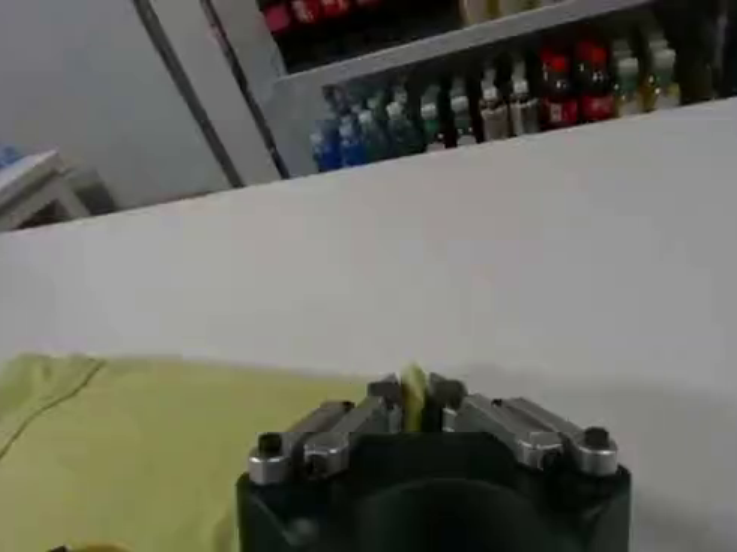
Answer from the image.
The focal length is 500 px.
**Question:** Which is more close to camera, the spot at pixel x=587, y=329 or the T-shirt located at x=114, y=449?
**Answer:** The nearer to the camera, of the spot at pixel x=587, y=329 and the T-shirt located at x=114, y=449, is the spot at pixel x=587, y=329.

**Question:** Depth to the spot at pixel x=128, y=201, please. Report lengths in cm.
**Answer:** The image puts the spot at pixel x=128, y=201 at a depth of 237.8 centimeters.

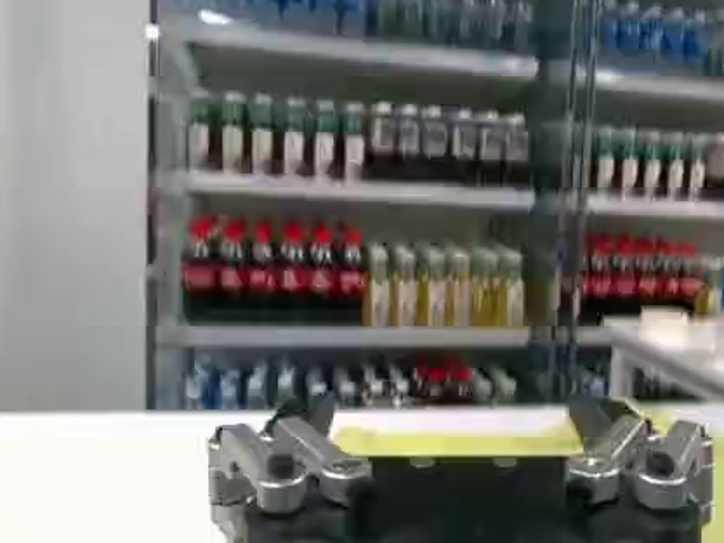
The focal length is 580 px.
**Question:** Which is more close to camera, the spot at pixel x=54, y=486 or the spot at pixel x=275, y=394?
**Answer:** The nearer to the camera, of the spot at pixel x=54, y=486 and the spot at pixel x=275, y=394, is the spot at pixel x=54, y=486.

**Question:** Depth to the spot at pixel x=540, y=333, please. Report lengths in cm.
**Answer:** The image puts the spot at pixel x=540, y=333 at a depth of 142.7 centimeters.

